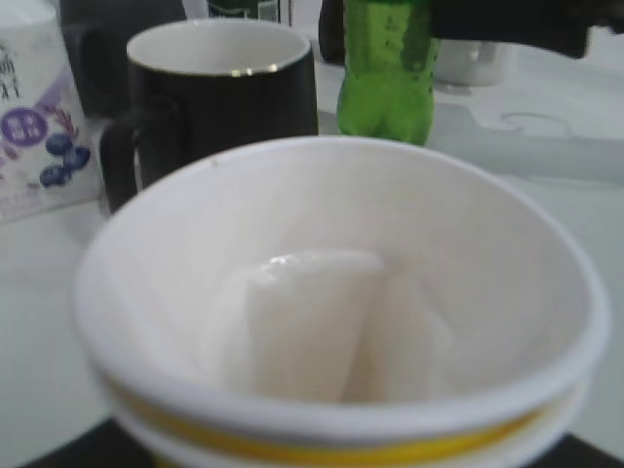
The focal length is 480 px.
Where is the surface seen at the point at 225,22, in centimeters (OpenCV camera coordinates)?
(-4.4, -9.9, 24.5)

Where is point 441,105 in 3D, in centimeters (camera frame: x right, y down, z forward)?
(9.7, -8.5, 36.3)

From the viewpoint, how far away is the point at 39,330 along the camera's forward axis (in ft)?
0.610

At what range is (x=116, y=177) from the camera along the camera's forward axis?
176mm

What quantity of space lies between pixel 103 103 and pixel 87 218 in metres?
0.114

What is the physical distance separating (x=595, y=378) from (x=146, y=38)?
222 millimetres

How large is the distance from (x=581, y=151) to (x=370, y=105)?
14.0 cm

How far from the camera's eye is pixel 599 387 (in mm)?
163

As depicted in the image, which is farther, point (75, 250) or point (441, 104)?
point (441, 104)

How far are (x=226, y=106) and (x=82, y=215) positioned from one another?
112 millimetres

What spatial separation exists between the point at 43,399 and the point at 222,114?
0.118 metres

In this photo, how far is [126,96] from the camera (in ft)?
1.091

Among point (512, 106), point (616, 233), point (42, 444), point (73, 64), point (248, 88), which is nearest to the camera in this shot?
point (42, 444)

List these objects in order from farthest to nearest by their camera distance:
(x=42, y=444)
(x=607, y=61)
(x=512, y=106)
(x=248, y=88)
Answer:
(x=607, y=61) > (x=512, y=106) > (x=248, y=88) > (x=42, y=444)

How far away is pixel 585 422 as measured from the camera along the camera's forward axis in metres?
0.153

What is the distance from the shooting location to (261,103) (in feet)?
0.630

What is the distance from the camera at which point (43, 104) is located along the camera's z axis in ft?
0.741

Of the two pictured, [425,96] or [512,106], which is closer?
[425,96]

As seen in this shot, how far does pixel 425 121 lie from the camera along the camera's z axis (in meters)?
0.291

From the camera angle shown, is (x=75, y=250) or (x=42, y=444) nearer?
(x=42, y=444)

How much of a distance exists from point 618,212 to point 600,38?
0.360 meters

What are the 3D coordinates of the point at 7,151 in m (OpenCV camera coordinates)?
(-0.143, -0.031, 0.227)

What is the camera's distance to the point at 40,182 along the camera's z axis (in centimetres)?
24.1
